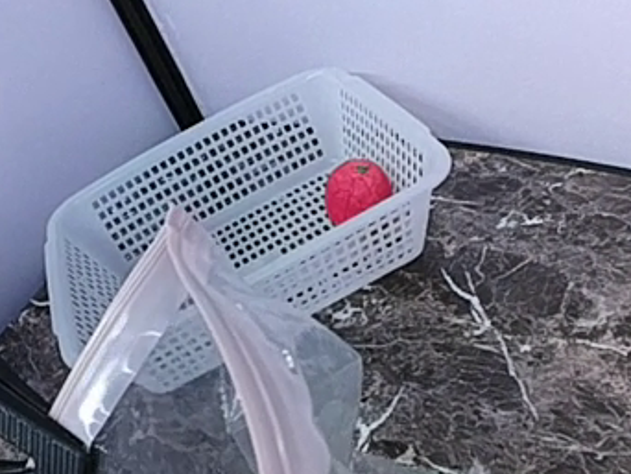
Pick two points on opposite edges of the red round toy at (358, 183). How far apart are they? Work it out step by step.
Actual size ~ 6.0 cm
Edge pixels: (326, 203), (382, 170)
Size in pixels = sqrt((382 - 326)**2 + (203 - 170)**2) = 65 px
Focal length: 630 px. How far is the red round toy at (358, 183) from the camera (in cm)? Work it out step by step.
Depth = focal length * actual size / size in pixels = 630 * 6.0 / 65 = 58.2 cm
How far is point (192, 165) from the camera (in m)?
0.658
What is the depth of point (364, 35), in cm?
63.6
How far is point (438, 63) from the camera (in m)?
0.606
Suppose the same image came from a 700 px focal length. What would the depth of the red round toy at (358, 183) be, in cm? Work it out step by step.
Depth = focal length * actual size / size in pixels = 700 * 6.0 / 65 = 64.6 cm
